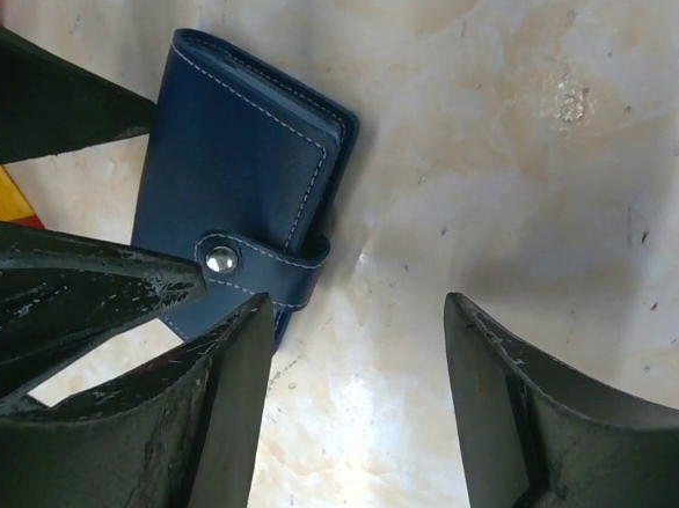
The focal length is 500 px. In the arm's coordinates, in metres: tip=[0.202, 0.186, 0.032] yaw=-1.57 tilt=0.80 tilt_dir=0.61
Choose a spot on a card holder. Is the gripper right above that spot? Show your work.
Card holder: pixel (250, 134)
Going straight down, the gripper lands at: (391, 282)
Offset right in the image ≈ -0.037 m
Offset up in the image ≈ 0.048 m
Image right, in the arm's axes = (cos(yaw), sin(yaw)) = (cos(-1.57), sin(-1.57)) = (0.001, -1.000)
Image up, in the arm's axes = (-sin(yaw), cos(yaw)) = (1.000, 0.001)
Move = offset right · image right + offset up · image up = -0.037 · (0.001, -1.000) + 0.048 · (1.000, 0.001) = (0.048, 0.037) m
Goal = tip + move = (0.202, 0.186) + (0.048, 0.037) = (0.250, 0.223) m
Distance to move = √(0.048² + 0.037²) = 0.061 m
Lined up (within 0.02 m)? 0.061 ≥ 0.02, so no
